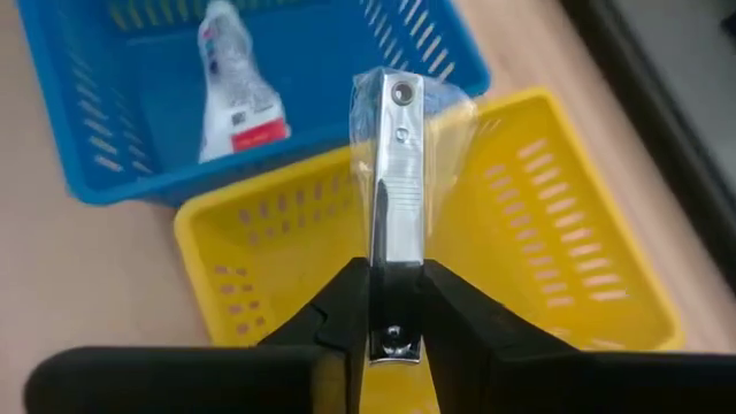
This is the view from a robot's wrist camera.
> Looking at this photo, is the point at (587, 247) farther from the camera than the point at (468, 393)? True or false?
True
> Which object, the point at (455, 73) or the point at (713, 69), has more distance to the camera?
The point at (713, 69)
> Measure the point at (455, 73) to the point at (587, 247), straight line. Report lengths in centimeters.
Roughly 9 centimeters
> In terms of distance from the camera, does the point at (384, 370) exceed the point at (304, 79)? True or false?
False
